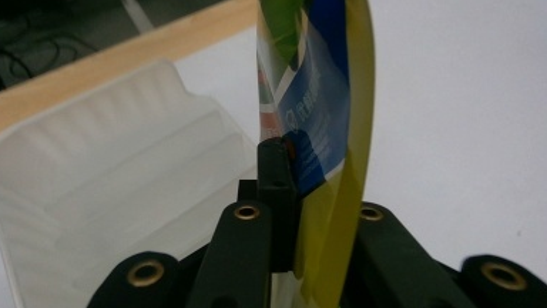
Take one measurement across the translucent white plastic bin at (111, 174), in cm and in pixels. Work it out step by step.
Physical size ≈ 15.4 cm
Edges: (0, 247), (229, 117)
Size in the image = √((229 − 0)² + (247 − 117)²) = 263 px
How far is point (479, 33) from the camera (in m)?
0.353
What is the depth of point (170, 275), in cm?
5.8
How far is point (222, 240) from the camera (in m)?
0.065
